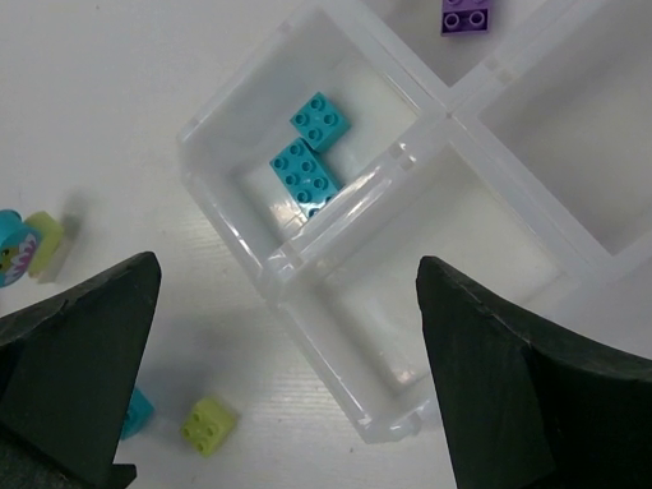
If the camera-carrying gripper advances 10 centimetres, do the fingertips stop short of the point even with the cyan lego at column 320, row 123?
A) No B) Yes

B

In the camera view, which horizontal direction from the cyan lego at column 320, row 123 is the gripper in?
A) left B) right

A

